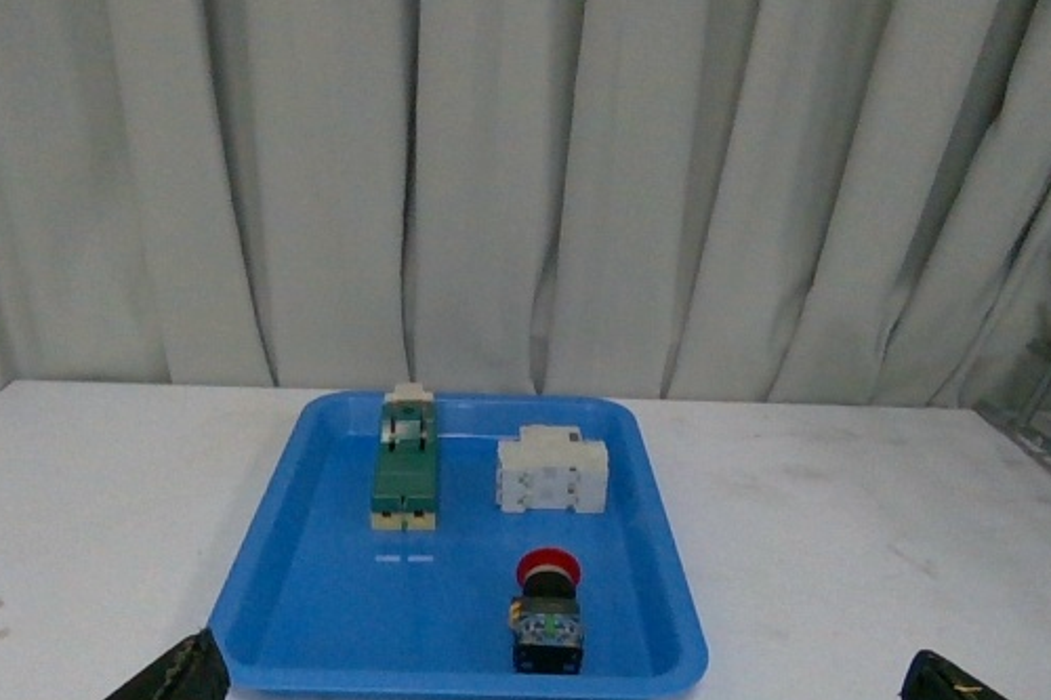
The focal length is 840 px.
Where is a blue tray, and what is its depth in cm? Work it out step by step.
Pixel: (337, 606)
Edges: (244, 542), (675, 551)
Size in the image = sqrt((675 - 244)**2 + (551 - 542)**2) = 431 px
Real size ~ 26.0 cm
Depth = focal length * real size / size in the image = 840 * 26.0 / 431 = 50.7 cm
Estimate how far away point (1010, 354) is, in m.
0.713
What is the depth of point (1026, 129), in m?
0.606
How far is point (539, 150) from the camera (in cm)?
61.7
